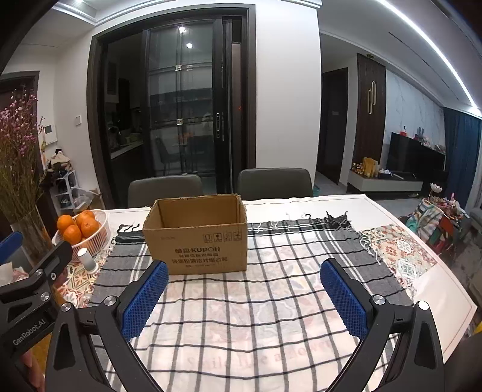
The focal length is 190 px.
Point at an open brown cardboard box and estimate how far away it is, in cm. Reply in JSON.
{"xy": [197, 238], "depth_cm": 38.8}
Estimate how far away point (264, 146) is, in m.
1.530
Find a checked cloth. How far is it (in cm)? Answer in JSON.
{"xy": [241, 317], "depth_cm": 34.0}
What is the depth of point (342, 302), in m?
0.078
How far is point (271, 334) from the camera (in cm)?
30.2
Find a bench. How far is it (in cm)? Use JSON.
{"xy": [331, 208], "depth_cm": 74.9}
